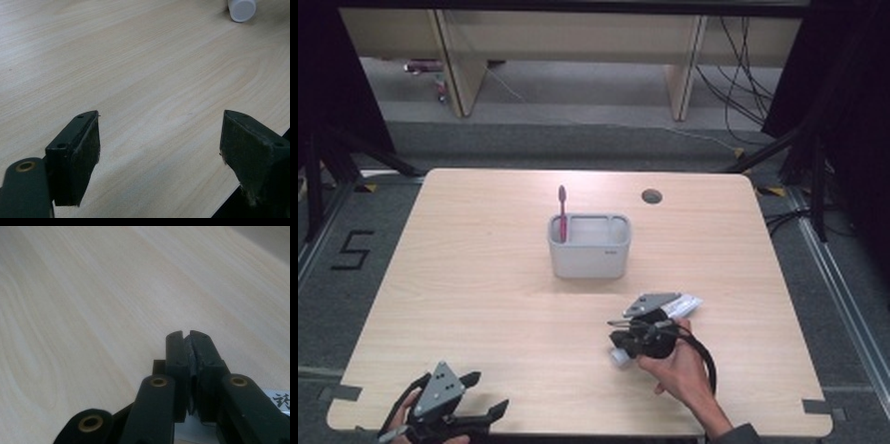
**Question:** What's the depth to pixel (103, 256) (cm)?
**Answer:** 18.2

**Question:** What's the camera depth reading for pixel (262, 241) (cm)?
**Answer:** 15.4

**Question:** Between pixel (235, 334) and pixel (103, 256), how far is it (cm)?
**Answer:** 12.7

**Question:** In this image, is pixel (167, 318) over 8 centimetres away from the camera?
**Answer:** yes

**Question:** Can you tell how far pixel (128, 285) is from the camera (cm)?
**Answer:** 16.4

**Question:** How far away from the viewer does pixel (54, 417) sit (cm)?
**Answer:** 13.6

